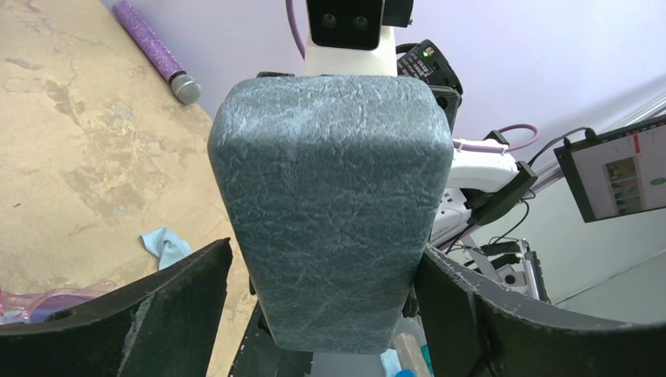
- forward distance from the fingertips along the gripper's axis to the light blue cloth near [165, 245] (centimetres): 15
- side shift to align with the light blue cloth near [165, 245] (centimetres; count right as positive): -21
